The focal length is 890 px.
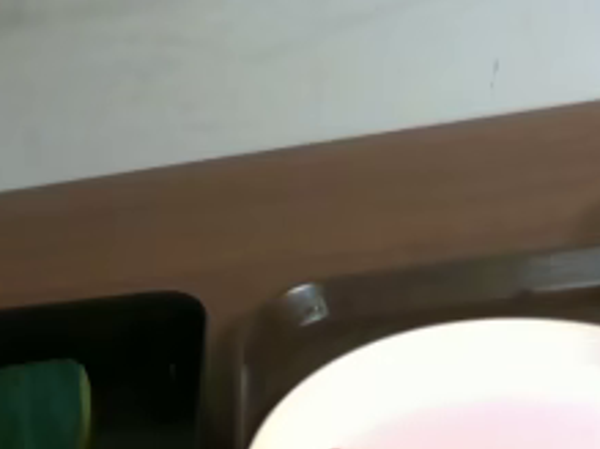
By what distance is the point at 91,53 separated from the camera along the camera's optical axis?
58.8 cm

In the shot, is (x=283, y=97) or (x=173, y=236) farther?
(x=283, y=97)

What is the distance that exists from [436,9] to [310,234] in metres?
0.180

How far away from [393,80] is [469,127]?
58mm

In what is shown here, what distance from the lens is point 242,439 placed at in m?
0.351

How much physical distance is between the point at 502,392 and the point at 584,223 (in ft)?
0.513

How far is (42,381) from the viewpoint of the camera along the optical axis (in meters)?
0.354

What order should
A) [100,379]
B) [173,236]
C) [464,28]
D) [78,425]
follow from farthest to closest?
[464,28] > [173,236] > [100,379] > [78,425]

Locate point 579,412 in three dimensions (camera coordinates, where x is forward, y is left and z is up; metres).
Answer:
(0.354, -0.102, -0.071)

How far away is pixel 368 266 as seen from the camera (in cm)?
47.6

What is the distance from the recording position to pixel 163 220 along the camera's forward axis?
0.550 m

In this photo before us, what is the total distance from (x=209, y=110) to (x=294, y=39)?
7.2cm

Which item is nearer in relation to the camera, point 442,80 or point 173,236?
point 173,236

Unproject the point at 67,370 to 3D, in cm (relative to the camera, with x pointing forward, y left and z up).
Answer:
(36.2, 9.8, -6.1)

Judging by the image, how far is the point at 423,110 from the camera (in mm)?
627

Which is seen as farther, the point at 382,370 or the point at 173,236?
the point at 173,236

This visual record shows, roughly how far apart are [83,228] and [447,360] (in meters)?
0.274

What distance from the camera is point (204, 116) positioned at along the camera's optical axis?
24.19 inches

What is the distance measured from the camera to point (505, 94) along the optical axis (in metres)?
0.627

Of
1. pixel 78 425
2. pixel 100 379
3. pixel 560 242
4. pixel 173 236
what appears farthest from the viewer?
pixel 173 236

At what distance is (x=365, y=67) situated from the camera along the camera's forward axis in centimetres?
60.9

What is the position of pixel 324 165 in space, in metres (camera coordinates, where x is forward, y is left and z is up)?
(0.591, -0.013, 0.037)

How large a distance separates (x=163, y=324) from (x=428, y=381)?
0.369 feet
